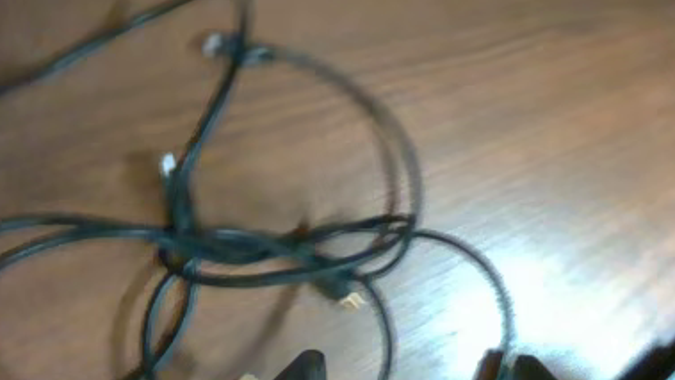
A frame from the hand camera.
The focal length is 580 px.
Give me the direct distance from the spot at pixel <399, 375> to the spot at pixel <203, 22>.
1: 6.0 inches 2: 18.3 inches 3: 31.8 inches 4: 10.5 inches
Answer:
4: 10.5 inches
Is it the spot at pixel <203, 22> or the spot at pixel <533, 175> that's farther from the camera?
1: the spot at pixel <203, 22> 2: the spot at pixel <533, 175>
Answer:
2: the spot at pixel <533, 175>
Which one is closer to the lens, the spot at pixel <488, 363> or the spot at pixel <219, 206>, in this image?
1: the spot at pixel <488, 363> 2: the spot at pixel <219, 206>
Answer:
2: the spot at pixel <219, 206>
